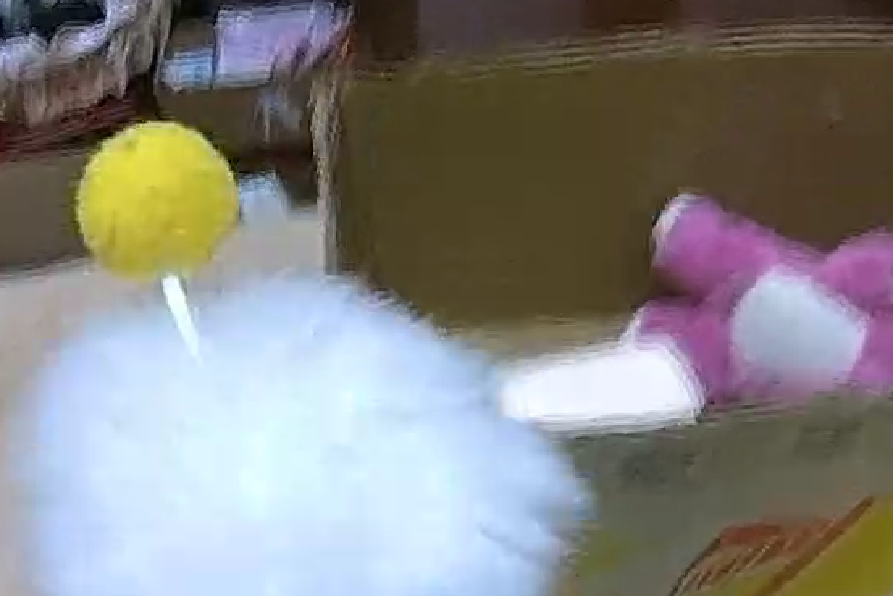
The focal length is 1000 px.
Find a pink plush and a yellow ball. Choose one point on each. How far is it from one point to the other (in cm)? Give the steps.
Pink plush: at (803, 302), depth ≈ 27.5 cm
Yellow ball: at (157, 197), depth ≈ 8.8 cm
Difference across the image ≈ 16.5 cm
Depth difference = 27.5 − 8.8 = 18.7 cm
Distance = √(difference across the image² + depth difference²) = √(16.5² + 18.7²) = 24.9 cm
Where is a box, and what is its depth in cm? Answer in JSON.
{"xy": [884, 480], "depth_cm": 19.6}
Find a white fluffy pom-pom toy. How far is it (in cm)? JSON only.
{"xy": [302, 512], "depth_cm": 8.5}
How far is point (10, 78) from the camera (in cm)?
112.0
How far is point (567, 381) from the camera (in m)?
0.223
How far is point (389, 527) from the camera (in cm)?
8.5
